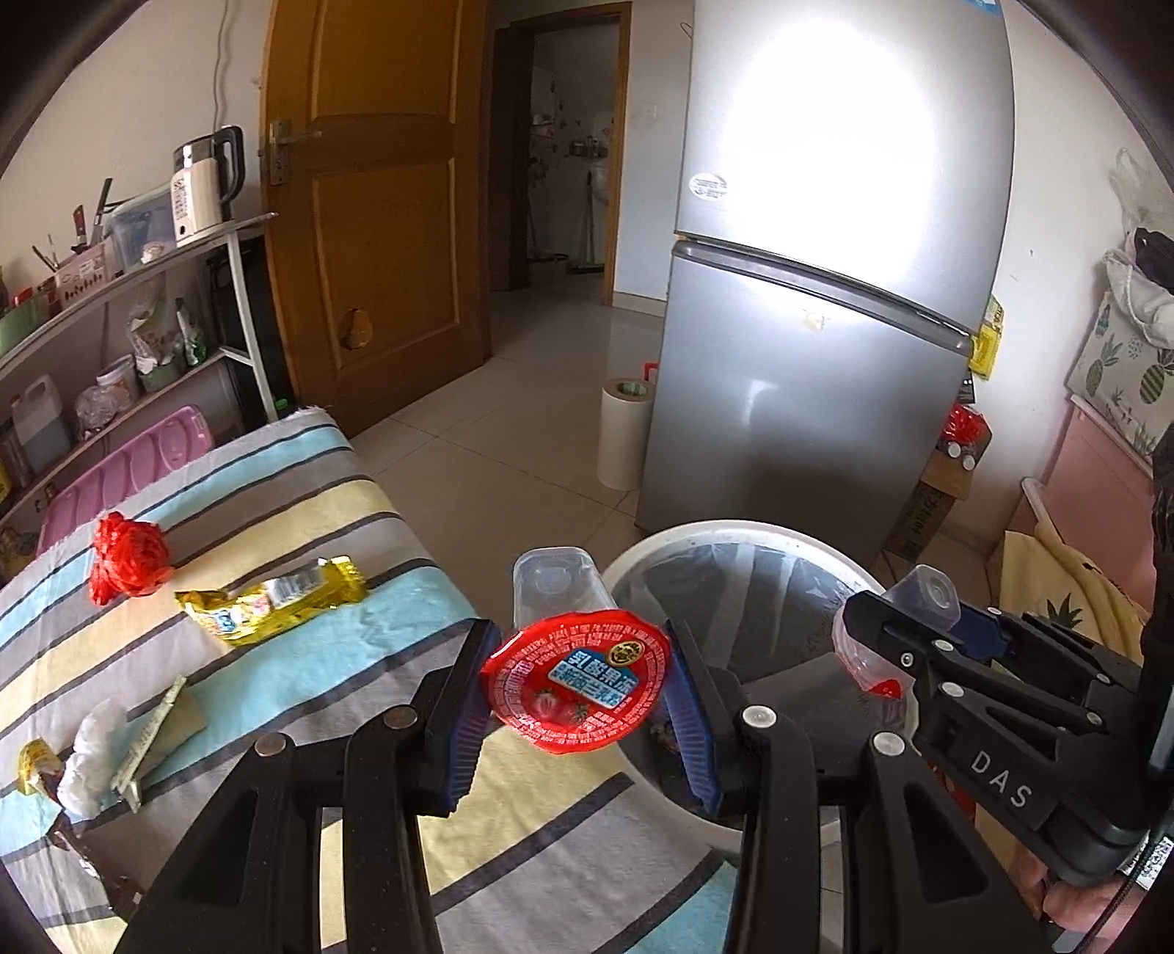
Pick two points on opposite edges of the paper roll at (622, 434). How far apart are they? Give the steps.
True span ≈ 26.1 cm
Edge pixels: (616, 488), (629, 380)
Apparent span = √((629 - 616)² + (488 - 380)²) = 109 px
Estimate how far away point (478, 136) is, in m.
1.06
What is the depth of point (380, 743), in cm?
6.5
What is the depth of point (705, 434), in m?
0.73
